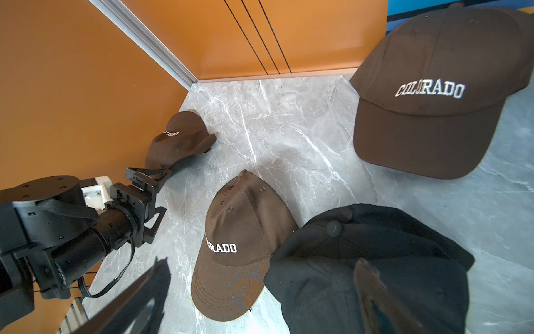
Centering the claw on the black cap at pixel 308,279 means moving it 39 mm to the right and 63 mm down.
The brown COLORADO cap at pixel 186,139 lies ahead of the gripper tips, along the gripper axis, by 365 mm.
To center on the brown COLORADO cap at pixel 186,139, the arm must translate left.
